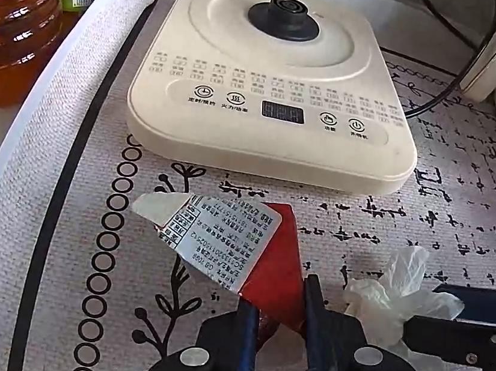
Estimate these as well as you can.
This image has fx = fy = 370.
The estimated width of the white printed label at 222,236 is one inch.
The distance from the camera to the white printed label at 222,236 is four inches.
